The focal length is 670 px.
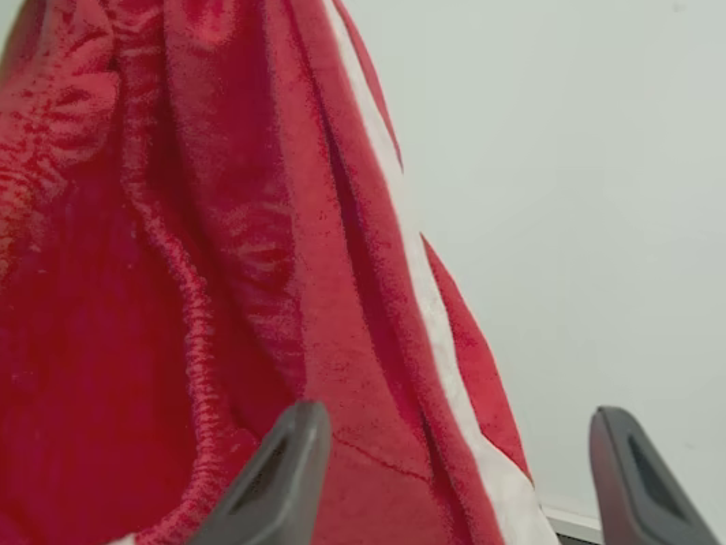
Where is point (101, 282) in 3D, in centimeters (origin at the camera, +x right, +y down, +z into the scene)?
(-5.1, 0.3, 14.2)

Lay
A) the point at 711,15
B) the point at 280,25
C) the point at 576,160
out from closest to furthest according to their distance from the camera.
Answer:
1. the point at 280,25
2. the point at 711,15
3. the point at 576,160

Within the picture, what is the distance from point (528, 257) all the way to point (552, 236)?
1.40 inches

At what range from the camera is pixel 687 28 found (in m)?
0.54

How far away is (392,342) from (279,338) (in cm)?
2.5

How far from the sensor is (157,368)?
0.15 m

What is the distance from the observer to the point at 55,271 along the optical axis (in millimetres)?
135

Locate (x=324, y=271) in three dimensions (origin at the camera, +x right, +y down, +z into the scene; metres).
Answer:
(-0.008, 0.000, 0.137)

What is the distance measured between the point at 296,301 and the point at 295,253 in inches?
0.40

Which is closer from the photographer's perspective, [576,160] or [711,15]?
[711,15]

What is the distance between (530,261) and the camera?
69.5 cm

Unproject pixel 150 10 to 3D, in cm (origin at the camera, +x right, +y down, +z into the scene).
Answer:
(-3.8, -4.7, 13.7)

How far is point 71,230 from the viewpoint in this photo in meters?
0.14

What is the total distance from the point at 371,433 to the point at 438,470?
2.0 centimetres

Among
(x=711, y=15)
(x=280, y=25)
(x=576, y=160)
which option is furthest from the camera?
(x=576, y=160)

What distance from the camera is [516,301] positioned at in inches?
28.33

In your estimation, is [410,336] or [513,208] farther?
[513,208]

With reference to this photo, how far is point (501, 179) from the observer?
0.69 m

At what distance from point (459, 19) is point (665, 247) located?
0.29 metres

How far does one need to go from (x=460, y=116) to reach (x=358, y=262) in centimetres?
59.1

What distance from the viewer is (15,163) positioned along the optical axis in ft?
0.42

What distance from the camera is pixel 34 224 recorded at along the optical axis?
130mm

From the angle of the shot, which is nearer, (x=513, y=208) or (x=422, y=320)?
(x=422, y=320)
